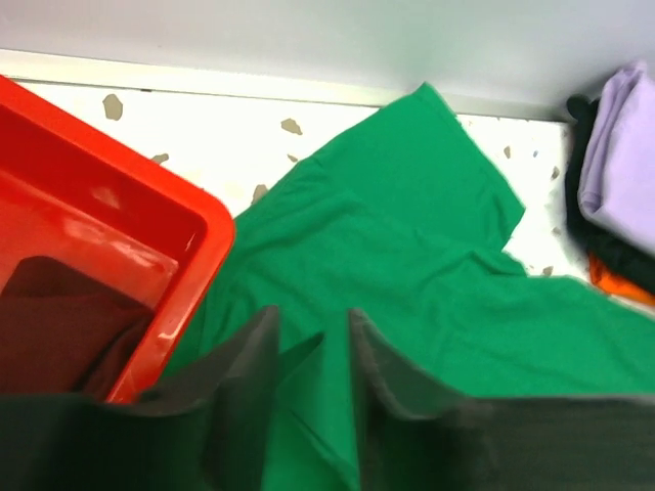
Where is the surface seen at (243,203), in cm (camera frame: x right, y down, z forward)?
(-6.5, -3.3, 28.6)

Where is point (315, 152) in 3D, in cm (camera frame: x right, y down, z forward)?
(-1.5, -7.6, 31.6)

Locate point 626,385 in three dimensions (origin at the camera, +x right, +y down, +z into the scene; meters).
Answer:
(0.298, 0.139, 0.401)

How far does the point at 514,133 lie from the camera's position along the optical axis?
0.443 metres

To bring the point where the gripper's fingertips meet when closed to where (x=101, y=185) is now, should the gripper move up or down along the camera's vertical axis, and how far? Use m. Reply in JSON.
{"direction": "up", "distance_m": 0.057}

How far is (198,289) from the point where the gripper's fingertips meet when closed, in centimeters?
6.2

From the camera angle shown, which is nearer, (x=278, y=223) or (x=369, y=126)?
(x=278, y=223)

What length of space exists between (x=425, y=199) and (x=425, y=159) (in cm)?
4.3

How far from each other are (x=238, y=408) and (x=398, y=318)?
244mm

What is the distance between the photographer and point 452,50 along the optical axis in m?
0.354

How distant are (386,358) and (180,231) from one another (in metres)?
0.156

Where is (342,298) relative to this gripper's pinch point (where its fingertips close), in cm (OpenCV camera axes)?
(1.4, 1.1, 14.3)

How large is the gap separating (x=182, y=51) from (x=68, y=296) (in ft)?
0.627

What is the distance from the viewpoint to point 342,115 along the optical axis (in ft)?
1.139

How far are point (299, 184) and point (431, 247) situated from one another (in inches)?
4.80

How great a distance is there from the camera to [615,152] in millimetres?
407

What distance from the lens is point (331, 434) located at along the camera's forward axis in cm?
26.0

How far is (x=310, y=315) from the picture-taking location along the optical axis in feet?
0.910

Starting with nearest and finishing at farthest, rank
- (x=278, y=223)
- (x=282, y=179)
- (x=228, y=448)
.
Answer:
(x=228, y=448) < (x=278, y=223) < (x=282, y=179)

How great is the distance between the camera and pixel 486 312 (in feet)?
1.129

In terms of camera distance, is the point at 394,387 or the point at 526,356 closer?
the point at 394,387

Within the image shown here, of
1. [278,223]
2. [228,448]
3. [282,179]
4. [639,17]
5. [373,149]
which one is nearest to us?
[228,448]

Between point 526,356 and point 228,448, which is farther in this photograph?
point 526,356

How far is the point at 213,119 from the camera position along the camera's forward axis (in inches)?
11.65

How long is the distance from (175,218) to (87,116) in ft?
0.394

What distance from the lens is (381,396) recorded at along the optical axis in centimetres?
7.0

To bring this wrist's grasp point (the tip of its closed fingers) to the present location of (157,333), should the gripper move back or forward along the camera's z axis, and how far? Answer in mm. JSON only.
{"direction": "forward", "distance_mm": 20}
